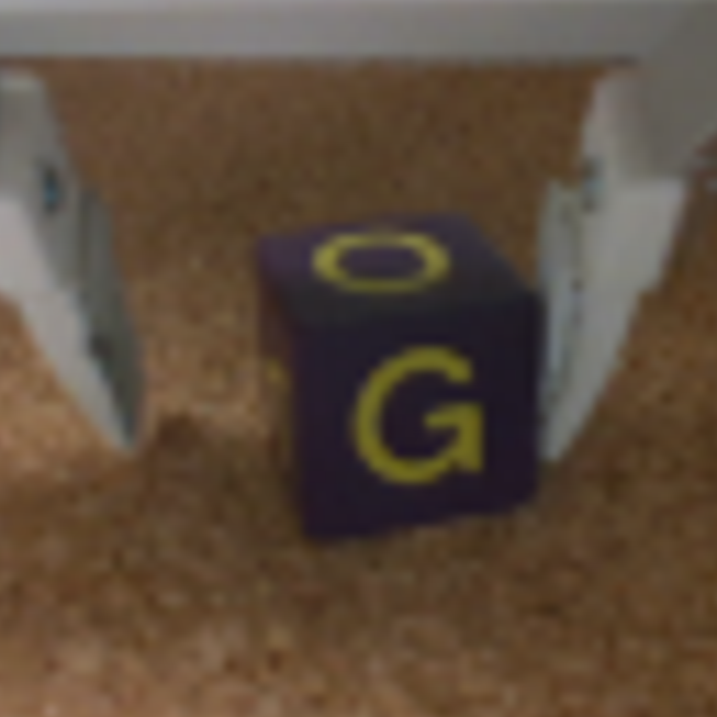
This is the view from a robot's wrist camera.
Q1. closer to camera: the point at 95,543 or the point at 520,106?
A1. point at 95,543

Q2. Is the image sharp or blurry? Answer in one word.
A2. Blurry

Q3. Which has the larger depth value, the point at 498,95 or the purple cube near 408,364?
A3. point at 498,95

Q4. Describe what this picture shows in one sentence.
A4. A dark purple cube with a yellow G on its front and a yellow O on its top sits between the two pale jaws of a gripper on a brown, speckled surface.

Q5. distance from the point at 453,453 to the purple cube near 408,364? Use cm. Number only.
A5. 1.7

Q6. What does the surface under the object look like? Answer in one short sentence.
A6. It is a brown, speckled surface that looks like cork.

